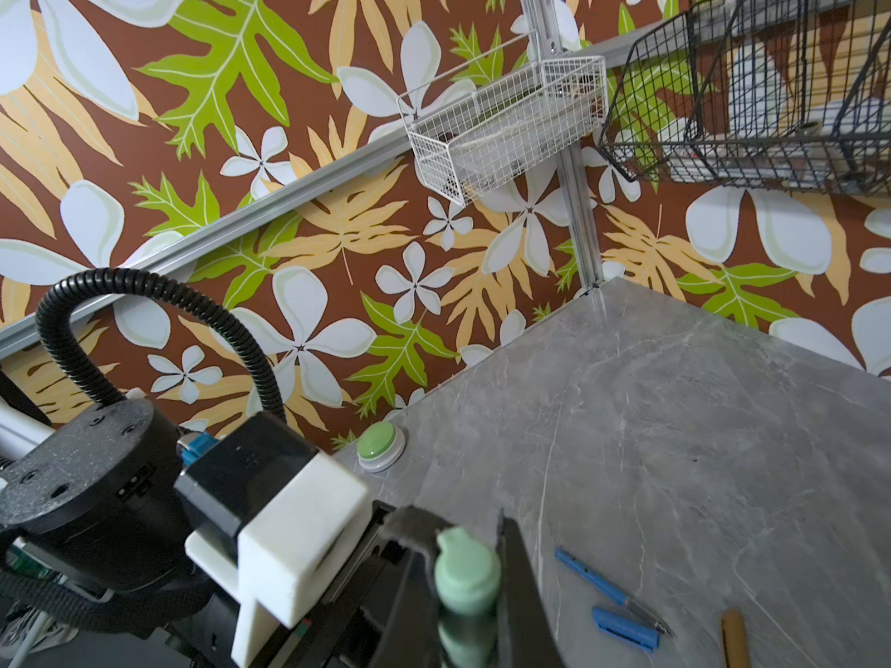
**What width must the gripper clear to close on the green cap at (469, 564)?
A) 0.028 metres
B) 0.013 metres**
B

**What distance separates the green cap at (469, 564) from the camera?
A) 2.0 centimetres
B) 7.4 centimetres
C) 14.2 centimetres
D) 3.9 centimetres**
B

